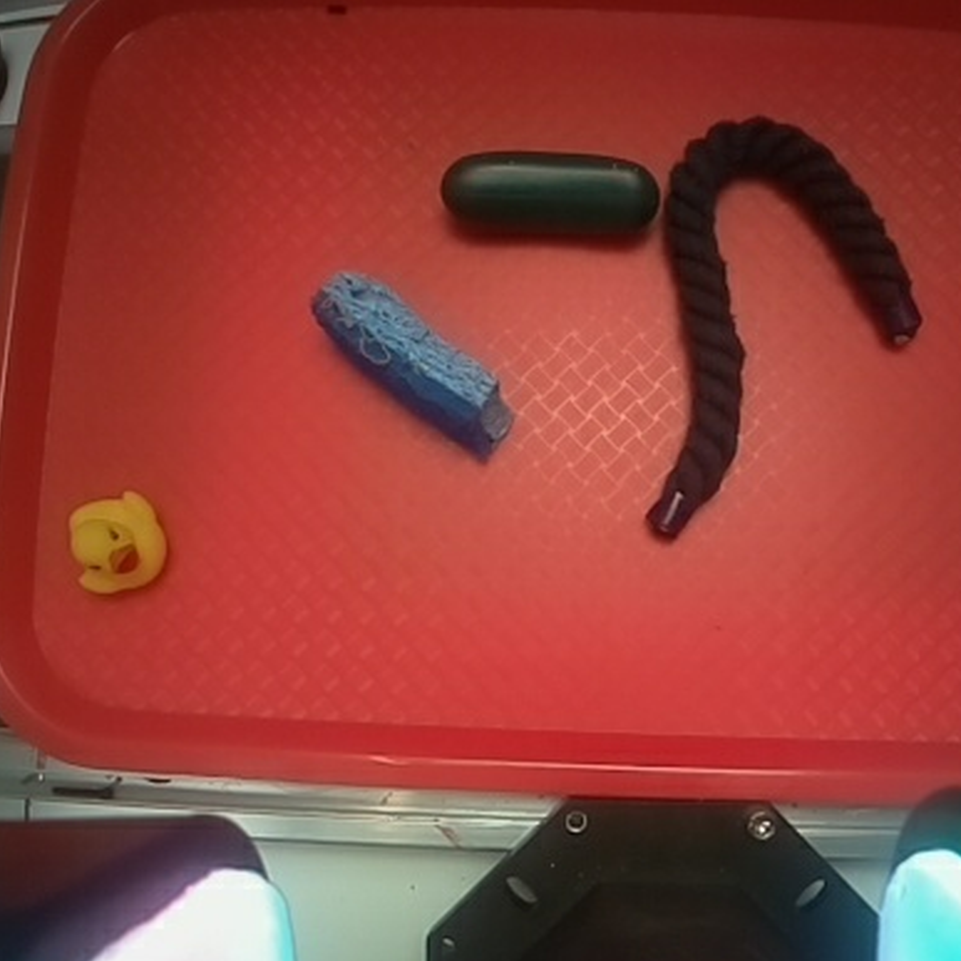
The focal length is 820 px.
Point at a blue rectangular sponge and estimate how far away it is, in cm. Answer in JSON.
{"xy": [406, 361], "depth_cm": 26.1}
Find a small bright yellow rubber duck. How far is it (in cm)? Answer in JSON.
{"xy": [120, 545], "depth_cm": 26.3}
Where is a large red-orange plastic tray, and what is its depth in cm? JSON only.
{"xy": [554, 703], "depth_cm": 27.8}
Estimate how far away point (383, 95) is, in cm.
29.5
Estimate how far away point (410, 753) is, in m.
0.27
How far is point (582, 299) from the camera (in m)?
0.29
